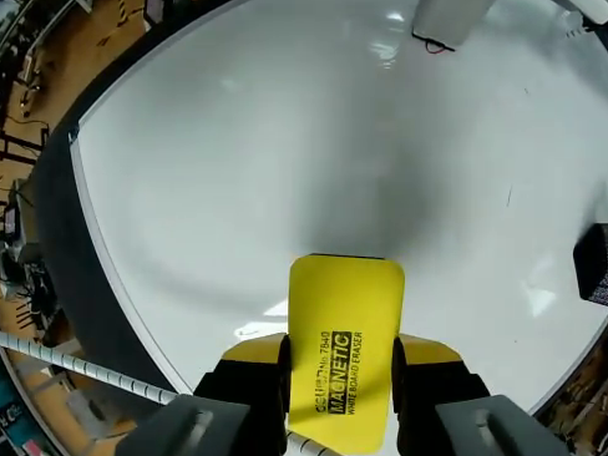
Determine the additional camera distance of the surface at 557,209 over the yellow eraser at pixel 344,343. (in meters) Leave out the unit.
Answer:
0.065
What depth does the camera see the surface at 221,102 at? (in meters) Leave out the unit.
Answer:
0.191
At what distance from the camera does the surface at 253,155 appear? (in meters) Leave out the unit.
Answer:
0.189
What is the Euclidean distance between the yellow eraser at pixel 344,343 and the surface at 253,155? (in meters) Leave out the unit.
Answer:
0.144
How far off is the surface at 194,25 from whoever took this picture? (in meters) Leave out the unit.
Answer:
0.195
